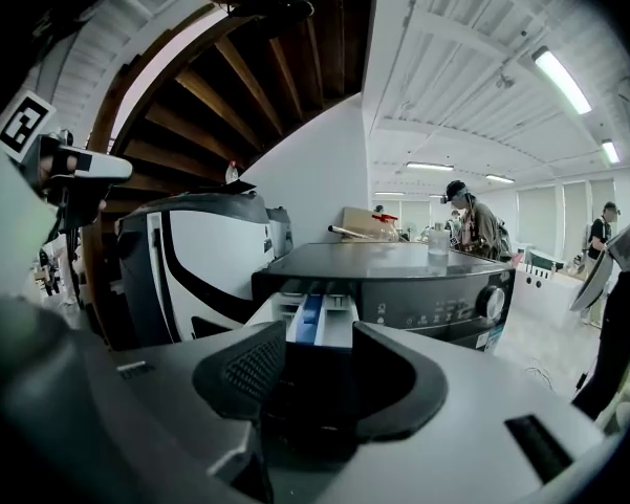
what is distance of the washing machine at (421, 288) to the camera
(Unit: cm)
Approximately 22.4 centimetres.
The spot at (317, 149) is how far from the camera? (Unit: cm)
Approximately 150.2 centimetres.
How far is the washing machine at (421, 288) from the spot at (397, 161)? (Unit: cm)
Approximately 425.8 centimetres.
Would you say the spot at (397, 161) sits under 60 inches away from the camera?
Nope.
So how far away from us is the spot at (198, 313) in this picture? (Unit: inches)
Approximately 17.0 inches.
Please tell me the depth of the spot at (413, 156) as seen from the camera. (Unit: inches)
Approximately 114.0 inches.
